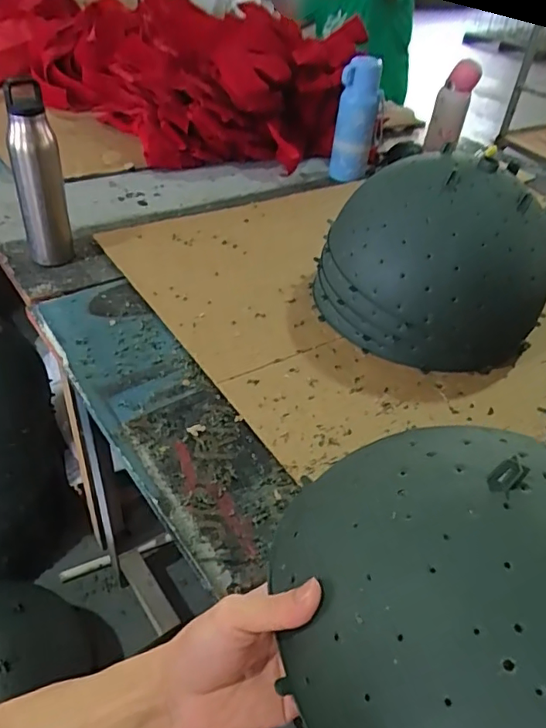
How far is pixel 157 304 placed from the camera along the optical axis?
76.5 cm

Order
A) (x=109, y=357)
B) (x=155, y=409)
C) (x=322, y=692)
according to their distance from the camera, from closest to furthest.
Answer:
(x=322, y=692) → (x=155, y=409) → (x=109, y=357)

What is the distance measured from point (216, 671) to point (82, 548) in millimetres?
1069

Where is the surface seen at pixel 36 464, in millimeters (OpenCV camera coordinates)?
(-454, 192, 1056)

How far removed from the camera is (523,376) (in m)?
0.708

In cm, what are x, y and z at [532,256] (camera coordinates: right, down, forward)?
(29.9, -12.4, 63.4)

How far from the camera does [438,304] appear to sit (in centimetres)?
64.7

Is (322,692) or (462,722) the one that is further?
(322,692)

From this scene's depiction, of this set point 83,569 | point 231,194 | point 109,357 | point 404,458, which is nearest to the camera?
point 404,458

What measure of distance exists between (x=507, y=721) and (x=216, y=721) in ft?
0.550

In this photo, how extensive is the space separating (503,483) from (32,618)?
0.875 metres

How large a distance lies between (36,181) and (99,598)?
2.914 ft

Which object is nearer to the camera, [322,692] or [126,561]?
[322,692]

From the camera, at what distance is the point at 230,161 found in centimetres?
113.2

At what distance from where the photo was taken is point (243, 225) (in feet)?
3.128

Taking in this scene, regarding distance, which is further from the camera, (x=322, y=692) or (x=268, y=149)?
(x=268, y=149)

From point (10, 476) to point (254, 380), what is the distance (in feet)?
2.061

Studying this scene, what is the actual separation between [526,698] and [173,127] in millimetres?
1089

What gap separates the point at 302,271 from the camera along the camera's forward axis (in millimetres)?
843

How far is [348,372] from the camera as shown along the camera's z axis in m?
0.684

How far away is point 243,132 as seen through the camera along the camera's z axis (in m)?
1.083

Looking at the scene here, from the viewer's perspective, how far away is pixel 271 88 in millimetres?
1063

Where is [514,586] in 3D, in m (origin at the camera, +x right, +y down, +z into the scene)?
(0.122, 0.113, 0.279)
